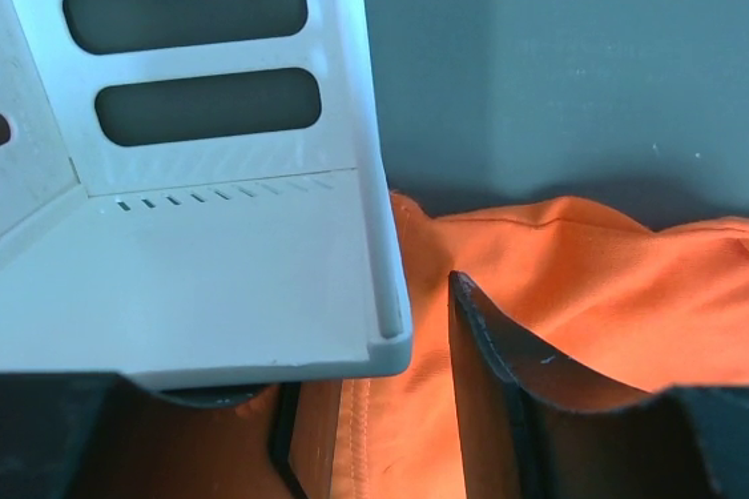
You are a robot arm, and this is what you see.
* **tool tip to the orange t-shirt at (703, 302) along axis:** 0.006 meters
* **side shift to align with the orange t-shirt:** 0.100 meters right
